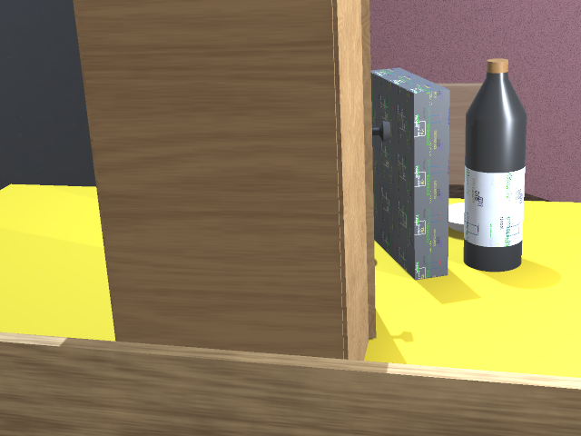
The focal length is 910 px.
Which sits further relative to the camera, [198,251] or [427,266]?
[427,266]

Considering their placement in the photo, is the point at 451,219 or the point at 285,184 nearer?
the point at 285,184

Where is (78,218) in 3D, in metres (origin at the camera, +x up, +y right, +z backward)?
(-0.001, -0.398, -1.700)

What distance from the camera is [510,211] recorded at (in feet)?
4.384

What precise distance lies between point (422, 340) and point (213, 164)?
1.326ft

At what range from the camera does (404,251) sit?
137.8 cm

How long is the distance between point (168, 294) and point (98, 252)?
57.0 cm

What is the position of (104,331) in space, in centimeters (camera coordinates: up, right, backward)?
(-15.4, -25.4, -123.9)

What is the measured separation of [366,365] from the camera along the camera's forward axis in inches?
33.36

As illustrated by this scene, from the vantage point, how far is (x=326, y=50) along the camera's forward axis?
0.869 metres

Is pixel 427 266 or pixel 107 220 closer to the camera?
pixel 107 220

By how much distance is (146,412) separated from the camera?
36.07 inches

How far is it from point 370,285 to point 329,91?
346 mm

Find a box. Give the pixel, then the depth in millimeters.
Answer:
[411, 171], 1304 millimeters

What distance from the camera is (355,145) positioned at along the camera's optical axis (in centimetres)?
100.6

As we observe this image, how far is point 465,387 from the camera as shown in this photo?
816 mm

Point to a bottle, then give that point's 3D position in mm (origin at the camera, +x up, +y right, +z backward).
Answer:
(495, 173), at (64, 297, -1315)

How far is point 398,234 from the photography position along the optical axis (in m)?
1.397

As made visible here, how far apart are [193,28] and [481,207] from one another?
2.013ft
